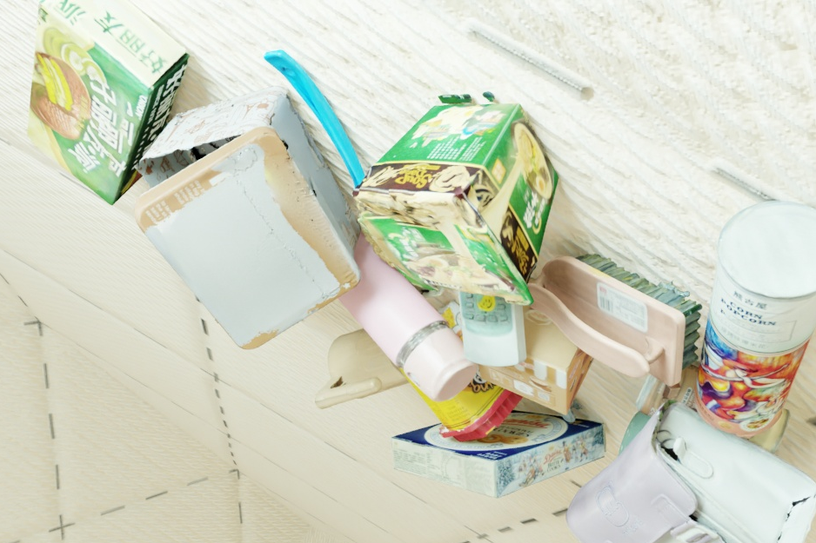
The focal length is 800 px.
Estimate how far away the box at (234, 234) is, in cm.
69.5
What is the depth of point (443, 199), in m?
0.52
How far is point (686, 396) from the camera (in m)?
0.67
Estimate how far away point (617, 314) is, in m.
0.58
